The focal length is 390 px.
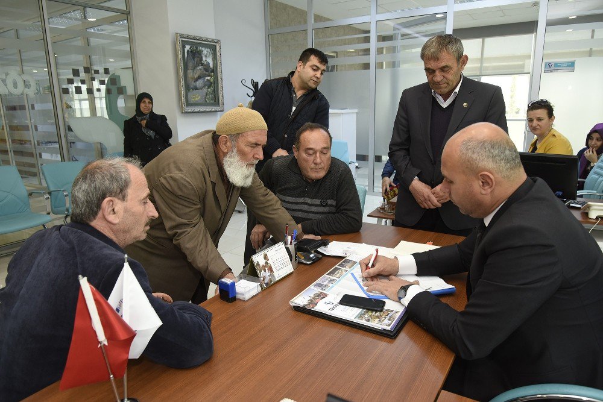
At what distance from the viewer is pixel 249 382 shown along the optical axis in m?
1.06

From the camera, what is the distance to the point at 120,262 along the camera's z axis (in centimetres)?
103

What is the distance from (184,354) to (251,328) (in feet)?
0.94

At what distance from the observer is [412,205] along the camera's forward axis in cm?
252

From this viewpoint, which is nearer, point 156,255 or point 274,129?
point 156,255

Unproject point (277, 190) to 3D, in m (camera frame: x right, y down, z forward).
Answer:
(-0.16, -0.07, 2.60)

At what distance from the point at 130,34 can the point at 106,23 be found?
0.36 meters

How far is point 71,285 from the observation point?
1.03 meters

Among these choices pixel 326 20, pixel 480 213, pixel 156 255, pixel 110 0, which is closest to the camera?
pixel 480 213

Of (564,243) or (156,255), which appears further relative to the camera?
(156,255)

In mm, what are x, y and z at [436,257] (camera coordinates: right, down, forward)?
(585, 246, 1687)

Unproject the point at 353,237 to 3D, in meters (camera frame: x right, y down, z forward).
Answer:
(0.31, 0.21, 2.29)

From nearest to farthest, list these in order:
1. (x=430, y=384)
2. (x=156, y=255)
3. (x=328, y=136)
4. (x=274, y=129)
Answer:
(x=430, y=384) < (x=156, y=255) < (x=328, y=136) < (x=274, y=129)

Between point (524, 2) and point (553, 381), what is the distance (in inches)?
224

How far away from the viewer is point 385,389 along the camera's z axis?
3.36ft

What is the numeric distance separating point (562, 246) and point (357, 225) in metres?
1.34

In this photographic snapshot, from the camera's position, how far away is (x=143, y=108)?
207 inches

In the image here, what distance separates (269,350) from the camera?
120 centimetres

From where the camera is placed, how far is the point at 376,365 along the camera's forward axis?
112 centimetres

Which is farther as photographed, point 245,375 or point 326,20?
point 326,20

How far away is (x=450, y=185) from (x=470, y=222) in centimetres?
116

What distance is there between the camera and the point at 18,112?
4.70 meters

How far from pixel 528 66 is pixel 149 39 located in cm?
570
